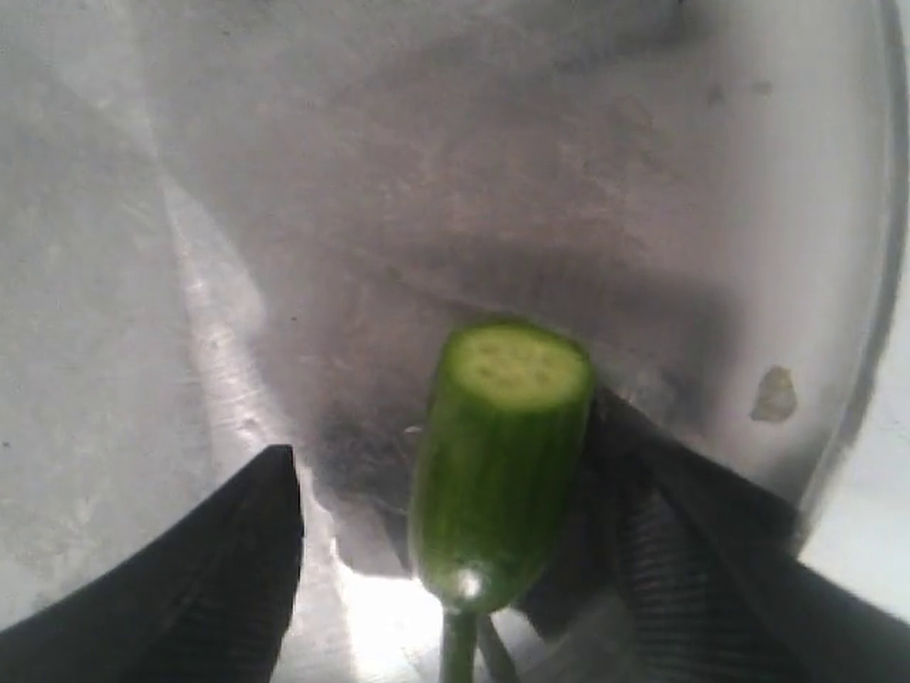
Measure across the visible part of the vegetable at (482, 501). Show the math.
Real span ≈ 2.3 cm
Edge pixels: (413, 485), (562, 520)
Span in the image = √((562 − 413)² + (520 − 485)²) = 153 px
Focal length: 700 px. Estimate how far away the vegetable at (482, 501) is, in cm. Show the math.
Depth = focal length × real span ÷ span in the image = 700 × 2.3 ÷ 153 = 10.5 cm
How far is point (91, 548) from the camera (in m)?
0.138
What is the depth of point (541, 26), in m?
0.124
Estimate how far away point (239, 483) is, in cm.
10.1
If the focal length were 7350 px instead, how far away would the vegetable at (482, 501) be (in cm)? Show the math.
Depth = focal length × real span ÷ span in the image = 7350 × 2.3 ÷ 153 = 110.5 cm
